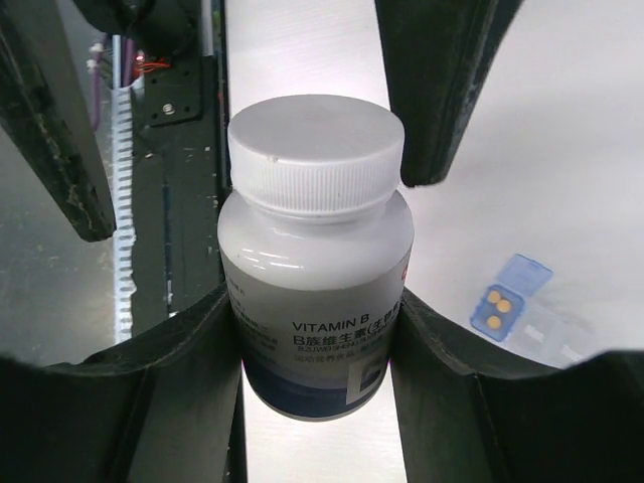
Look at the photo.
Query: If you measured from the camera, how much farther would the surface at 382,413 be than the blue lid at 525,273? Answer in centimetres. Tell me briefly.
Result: 5.8 cm more distance.
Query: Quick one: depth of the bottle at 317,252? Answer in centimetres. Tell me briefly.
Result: 8.4 cm from the camera.
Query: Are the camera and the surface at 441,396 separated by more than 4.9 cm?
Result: Yes.
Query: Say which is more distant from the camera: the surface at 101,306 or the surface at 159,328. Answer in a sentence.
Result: The surface at 101,306, it's more distant.
